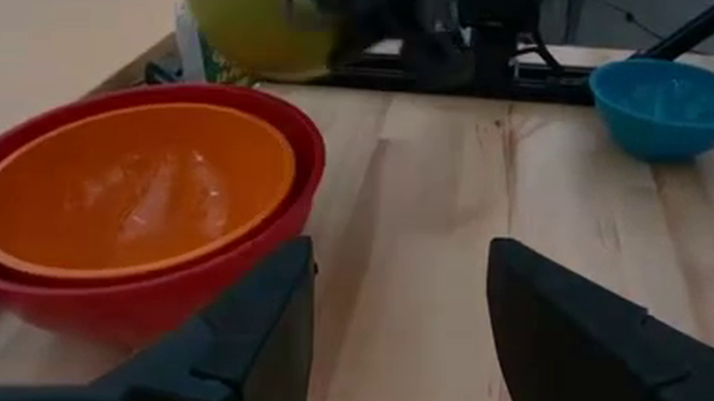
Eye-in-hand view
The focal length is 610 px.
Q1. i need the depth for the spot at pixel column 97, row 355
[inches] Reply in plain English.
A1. The spot at pixel column 97, row 355 sits 17 inches from the camera.

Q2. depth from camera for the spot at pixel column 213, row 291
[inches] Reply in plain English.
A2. The range from the camera to the spot at pixel column 213, row 291 is 15 inches.

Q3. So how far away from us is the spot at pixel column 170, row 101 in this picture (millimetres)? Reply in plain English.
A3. Seen from the camera, the spot at pixel column 170, row 101 lies at a depth of 538 millimetres.

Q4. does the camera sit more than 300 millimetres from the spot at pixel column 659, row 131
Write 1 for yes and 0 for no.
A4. 1

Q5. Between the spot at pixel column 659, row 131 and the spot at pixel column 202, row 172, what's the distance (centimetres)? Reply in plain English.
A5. The distance from the spot at pixel column 659, row 131 to the spot at pixel column 202, row 172 is 42 centimetres.

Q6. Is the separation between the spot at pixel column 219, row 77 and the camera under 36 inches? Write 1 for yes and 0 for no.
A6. 1

